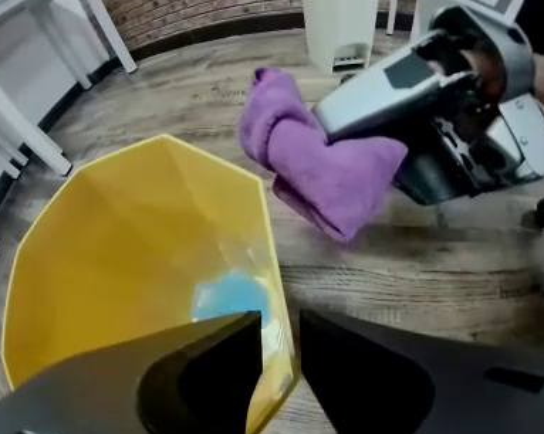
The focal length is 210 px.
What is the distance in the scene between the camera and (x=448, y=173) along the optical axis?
0.128m

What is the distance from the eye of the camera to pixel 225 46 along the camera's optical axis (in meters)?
0.960

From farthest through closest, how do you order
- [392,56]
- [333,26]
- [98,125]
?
[98,125] → [333,26] → [392,56]

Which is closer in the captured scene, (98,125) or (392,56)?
(392,56)

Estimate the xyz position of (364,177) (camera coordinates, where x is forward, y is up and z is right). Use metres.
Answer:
(0.102, 0.020, 0.047)

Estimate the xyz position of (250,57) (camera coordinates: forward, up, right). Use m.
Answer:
(0.824, 0.721, -0.100)

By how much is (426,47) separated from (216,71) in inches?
37.69

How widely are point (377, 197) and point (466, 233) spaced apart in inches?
16.04

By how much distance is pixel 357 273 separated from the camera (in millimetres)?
351

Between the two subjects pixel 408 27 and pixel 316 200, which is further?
pixel 408 27

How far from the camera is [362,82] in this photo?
0.099m

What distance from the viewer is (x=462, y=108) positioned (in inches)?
4.30

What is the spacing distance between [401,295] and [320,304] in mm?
141

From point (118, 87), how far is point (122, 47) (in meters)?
0.254

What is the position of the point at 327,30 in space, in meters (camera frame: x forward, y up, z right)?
(0.544, 0.607, 0.177)

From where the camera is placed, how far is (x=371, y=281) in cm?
34.0

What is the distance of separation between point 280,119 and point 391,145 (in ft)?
0.211

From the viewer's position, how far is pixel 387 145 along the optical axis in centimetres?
10.7

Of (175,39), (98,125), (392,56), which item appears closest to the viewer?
(392,56)

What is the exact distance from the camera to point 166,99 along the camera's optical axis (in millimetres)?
756

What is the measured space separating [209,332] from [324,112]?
0.399 feet

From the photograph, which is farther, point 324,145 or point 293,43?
point 293,43

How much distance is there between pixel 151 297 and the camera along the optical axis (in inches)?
7.17
